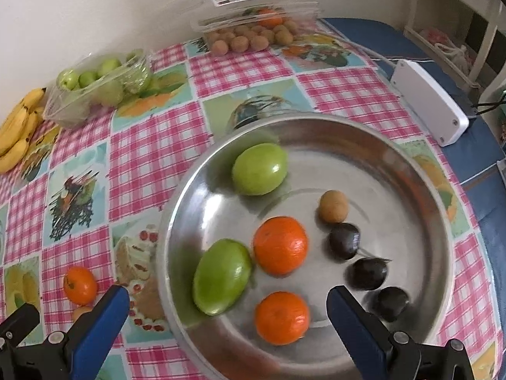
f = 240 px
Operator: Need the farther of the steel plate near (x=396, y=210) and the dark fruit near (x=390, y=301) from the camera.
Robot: The steel plate is the more distant one.
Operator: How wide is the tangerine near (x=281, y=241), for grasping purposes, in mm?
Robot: It's about 39 mm across.
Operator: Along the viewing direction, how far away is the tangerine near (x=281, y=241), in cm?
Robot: Around 15.3 cm.
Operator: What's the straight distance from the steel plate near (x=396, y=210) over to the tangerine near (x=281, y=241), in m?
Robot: About 0.118 m apart.
